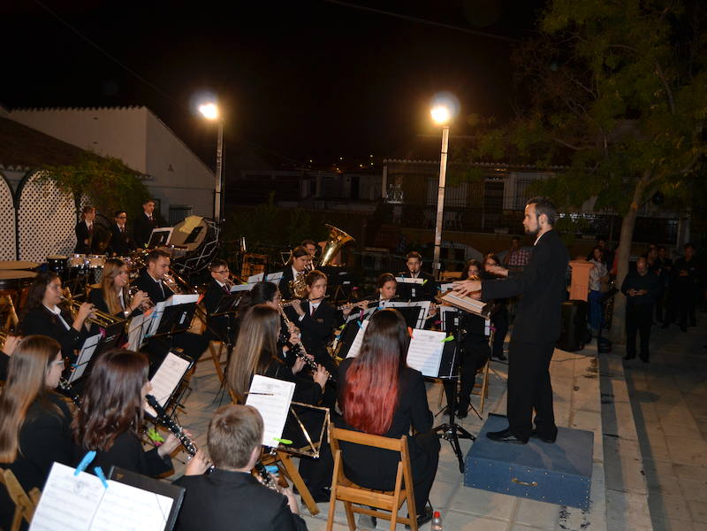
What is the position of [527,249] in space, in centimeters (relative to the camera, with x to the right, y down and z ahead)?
(294, -28, 996)

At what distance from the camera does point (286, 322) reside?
5.90m

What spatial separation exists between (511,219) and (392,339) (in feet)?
62.7

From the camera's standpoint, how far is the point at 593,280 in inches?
485

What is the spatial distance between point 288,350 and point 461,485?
202 centimetres

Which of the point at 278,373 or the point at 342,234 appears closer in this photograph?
the point at 278,373

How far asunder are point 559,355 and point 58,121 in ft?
58.1

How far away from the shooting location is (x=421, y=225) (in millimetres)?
22742

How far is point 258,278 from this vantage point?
24.9 ft

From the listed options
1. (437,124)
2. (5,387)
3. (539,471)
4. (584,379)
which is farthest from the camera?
(437,124)

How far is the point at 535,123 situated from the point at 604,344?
450 cm

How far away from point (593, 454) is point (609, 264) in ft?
36.3

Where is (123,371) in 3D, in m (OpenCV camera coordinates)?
(-1.25, 0.57, 3.20)

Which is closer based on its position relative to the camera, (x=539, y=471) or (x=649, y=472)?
(x=539, y=471)

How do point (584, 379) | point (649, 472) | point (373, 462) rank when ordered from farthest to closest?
point (584, 379)
point (649, 472)
point (373, 462)

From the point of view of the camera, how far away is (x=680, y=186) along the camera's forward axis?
10.5 meters

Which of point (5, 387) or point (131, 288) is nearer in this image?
point (5, 387)

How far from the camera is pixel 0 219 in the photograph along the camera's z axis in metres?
12.1

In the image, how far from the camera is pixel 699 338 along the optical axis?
13.1 meters

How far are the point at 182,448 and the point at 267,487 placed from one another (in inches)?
94.5

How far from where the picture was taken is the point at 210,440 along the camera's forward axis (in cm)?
268

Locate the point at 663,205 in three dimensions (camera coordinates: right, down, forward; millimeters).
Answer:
(10255, -1975, 19485)

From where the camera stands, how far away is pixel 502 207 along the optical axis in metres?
23.2
